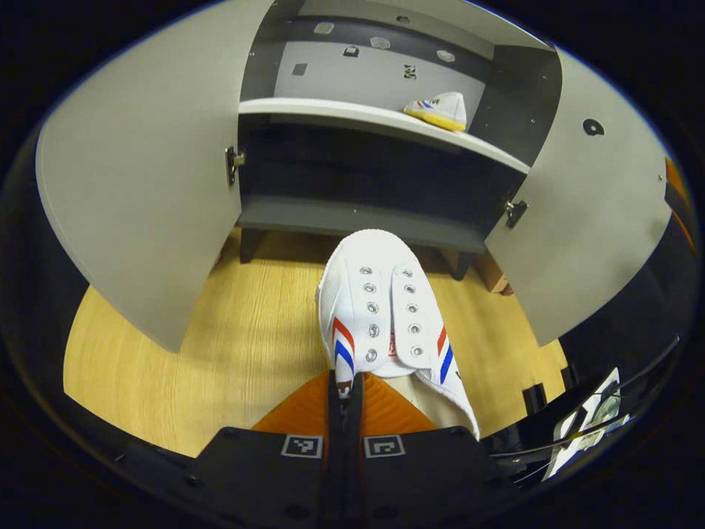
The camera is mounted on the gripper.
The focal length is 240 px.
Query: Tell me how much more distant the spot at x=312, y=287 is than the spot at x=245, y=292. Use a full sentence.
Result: The spot at x=312, y=287 is farther from the camera than the spot at x=245, y=292 by 7 cm.
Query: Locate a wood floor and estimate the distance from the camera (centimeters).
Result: x=225, y=360, 27 cm
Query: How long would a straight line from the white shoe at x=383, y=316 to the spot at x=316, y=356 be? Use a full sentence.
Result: The actual distance between the white shoe at x=383, y=316 and the spot at x=316, y=356 is close to 23 cm.
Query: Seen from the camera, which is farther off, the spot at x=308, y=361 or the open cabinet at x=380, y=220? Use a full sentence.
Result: For the spot at x=308, y=361 versus the open cabinet at x=380, y=220, the deeper object is the open cabinet at x=380, y=220.
